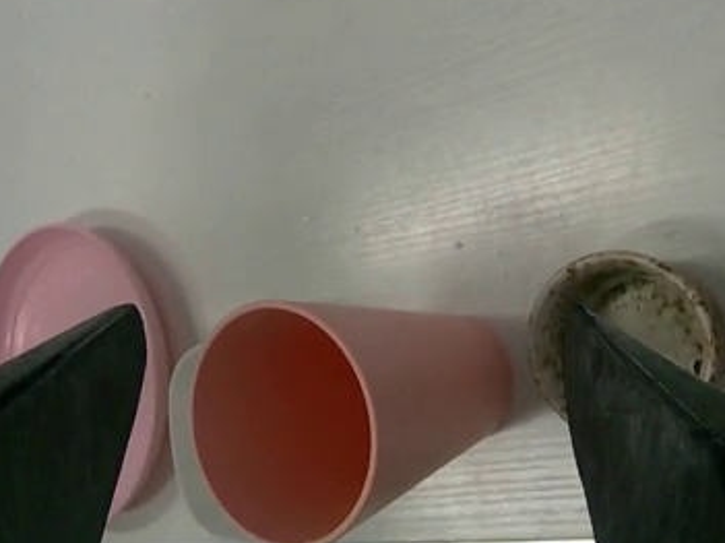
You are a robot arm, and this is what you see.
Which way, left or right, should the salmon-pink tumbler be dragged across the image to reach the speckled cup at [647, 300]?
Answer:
right
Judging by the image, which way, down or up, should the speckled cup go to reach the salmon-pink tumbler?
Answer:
down
